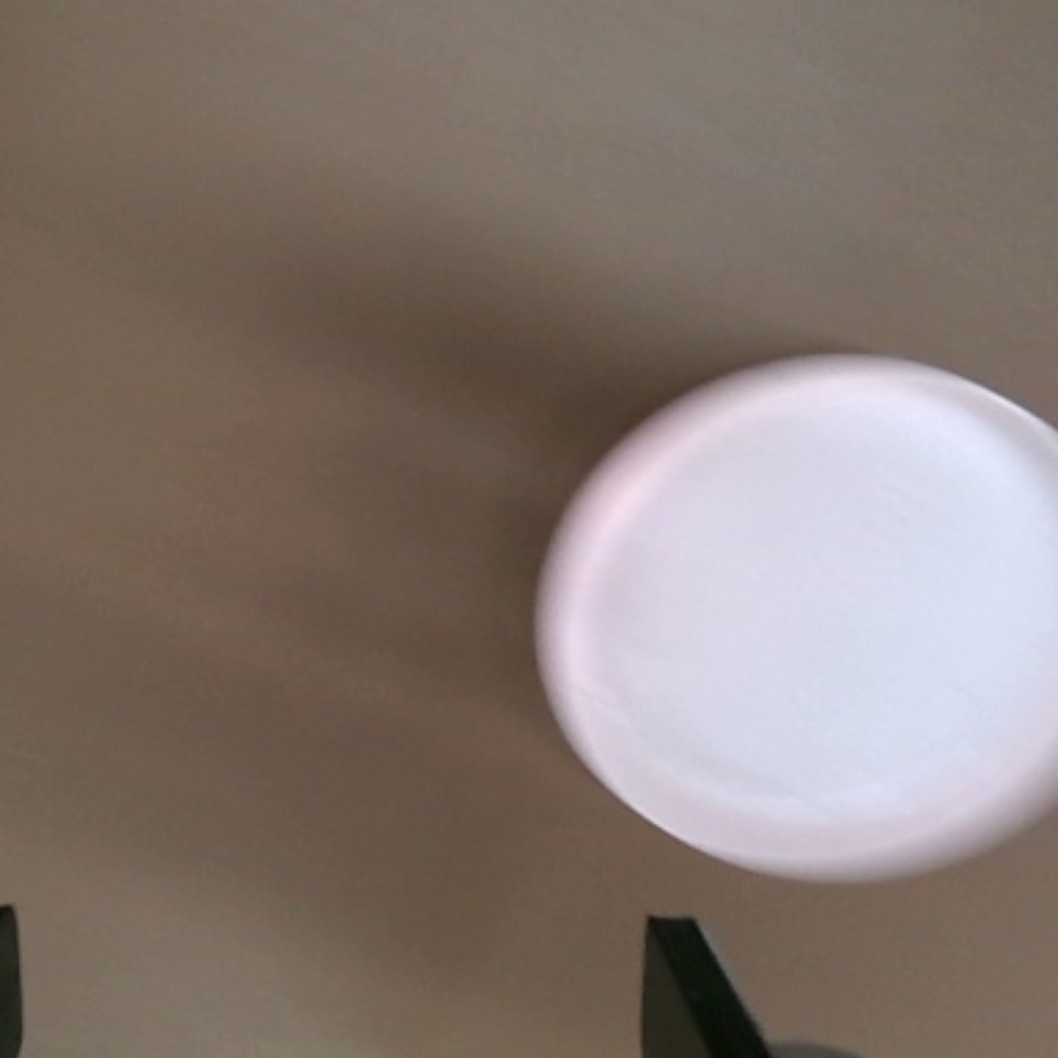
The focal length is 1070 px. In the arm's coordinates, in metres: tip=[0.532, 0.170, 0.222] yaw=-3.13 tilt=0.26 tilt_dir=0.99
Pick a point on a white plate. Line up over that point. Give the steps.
White plate: at (847, 592)
Where the gripper would land: (468, 512)
Error right in the image ≈ 0.132 m
Error up in the image ≈ -0.025 m
Image right, in the arm's axes = (cos(yaw), sin(yaw)) = (cos(-3.13), sin(-3.13)) = (-1.000, -0.012)
Image up, in the arm's axes = (-sin(yaw), cos(yaw)) = (0.012, -1.000)
Move = error right × image right + error up × image up = 0.132 × (-1.000, -0.012) + (-0.025) × (0.012, -1.000) = (-0.132, 0.023) m
Target = tip + move = (0.532, 0.170) + (-0.132, 0.023) = (0.400, 0.193) m
Length of the move = √((-0.132)² + 0.023²) = 0.134 m
Lined up before the move (within 0.02 m)? 0.134 ≥ 0.02, so no
